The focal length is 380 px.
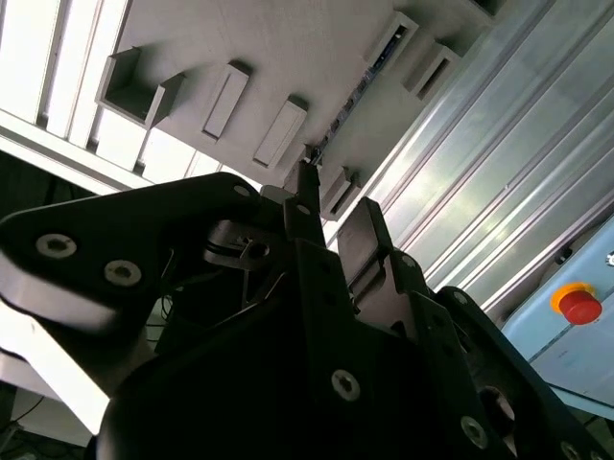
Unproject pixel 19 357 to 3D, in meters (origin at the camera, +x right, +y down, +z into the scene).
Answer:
(-0.057, 0.026, 0.075)

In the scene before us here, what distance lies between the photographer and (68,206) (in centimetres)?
7.6

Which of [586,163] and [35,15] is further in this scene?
[586,163]

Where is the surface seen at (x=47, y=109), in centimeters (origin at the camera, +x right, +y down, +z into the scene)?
(-20.2, -9.2, 29.4)

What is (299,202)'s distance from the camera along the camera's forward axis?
121mm

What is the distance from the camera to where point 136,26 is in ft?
0.837

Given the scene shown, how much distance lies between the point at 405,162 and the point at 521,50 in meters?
0.109

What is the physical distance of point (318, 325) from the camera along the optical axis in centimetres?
7.4

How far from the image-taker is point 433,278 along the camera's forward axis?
14.59 inches

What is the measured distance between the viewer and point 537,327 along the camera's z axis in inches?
13.91

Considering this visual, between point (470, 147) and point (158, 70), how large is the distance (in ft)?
0.796

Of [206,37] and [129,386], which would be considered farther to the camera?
[206,37]

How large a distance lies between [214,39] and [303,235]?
208 mm

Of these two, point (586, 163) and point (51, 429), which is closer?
point (586, 163)

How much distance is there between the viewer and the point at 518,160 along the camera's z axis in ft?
0.998

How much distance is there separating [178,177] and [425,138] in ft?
0.674

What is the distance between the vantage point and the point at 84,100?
0.947ft

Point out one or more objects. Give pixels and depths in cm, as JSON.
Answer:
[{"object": "ram", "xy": [360, 88], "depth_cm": 26.4}, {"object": "red button", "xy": [578, 304], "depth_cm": 31.6}]
